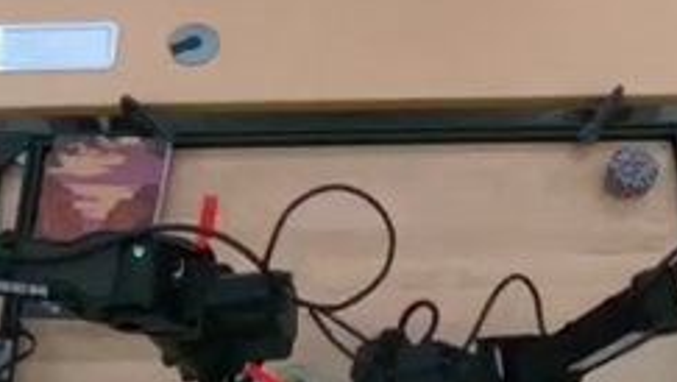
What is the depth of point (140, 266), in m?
0.68
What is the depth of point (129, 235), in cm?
68.8
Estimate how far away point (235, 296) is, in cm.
71.0
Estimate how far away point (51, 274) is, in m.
0.67
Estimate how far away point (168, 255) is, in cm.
70.0
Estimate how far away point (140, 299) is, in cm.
66.7
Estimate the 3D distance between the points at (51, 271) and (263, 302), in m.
0.16
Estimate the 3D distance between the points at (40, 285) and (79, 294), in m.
0.03
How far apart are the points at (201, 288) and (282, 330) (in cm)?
7.4
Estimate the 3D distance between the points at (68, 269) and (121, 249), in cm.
4.2
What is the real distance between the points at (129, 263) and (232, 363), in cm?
16.4
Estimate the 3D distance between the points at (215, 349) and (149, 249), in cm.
13.4
